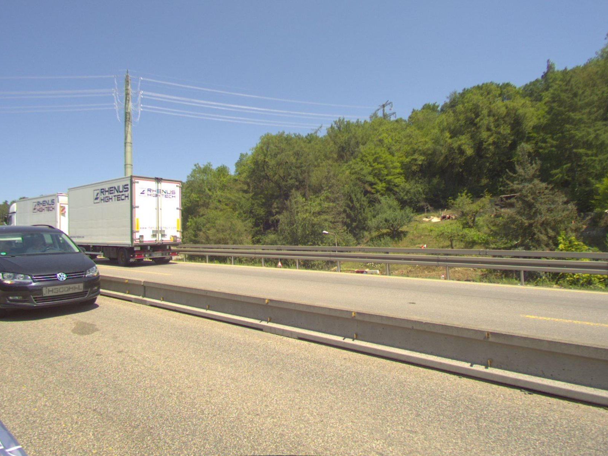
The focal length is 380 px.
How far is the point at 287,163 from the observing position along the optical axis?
260 ft

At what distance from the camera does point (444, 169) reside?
243ft

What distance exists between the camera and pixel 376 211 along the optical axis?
66.7m

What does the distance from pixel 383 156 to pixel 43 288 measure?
69600 millimetres

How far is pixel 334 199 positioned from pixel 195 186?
43.9m

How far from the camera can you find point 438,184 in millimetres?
69330

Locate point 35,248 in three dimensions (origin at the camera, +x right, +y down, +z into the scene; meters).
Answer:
(-6.61, 0.48, 8.99)

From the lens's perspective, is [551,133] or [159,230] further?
[551,133]

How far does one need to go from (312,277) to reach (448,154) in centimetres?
6456

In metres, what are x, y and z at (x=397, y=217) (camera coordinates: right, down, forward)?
(14.34, -1.63, 59.26)

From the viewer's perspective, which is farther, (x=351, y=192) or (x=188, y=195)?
(x=351, y=192)

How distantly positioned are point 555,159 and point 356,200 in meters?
26.7

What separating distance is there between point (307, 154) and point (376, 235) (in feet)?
67.4

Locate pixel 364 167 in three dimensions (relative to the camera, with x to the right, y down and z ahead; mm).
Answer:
(11040, -10920, 70536)

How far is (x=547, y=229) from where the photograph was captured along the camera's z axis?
29.5 m

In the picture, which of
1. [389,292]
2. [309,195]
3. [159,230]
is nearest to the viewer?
[389,292]

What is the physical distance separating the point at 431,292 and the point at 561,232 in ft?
84.1

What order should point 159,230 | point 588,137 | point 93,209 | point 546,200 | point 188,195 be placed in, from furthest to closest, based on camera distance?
point 588,137 → point 546,200 → point 93,209 → point 188,195 → point 159,230

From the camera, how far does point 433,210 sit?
69.5 m

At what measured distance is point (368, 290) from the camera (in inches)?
375

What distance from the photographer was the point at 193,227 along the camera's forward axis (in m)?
17.6

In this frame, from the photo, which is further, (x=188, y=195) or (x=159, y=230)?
(x=188, y=195)

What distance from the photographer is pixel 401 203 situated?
72.2m
